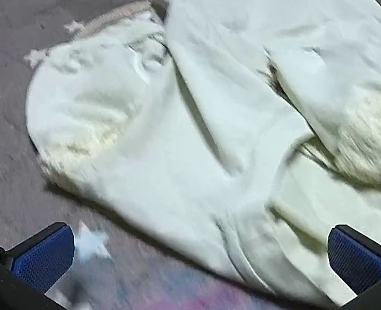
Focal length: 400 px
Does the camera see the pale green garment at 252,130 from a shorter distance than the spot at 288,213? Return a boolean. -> false
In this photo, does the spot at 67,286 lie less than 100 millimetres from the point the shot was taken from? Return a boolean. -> false
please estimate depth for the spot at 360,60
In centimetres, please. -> 25.7
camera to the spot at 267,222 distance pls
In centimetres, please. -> 16.9
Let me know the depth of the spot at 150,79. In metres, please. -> 0.291
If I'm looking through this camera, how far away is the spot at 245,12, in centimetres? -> 38.3
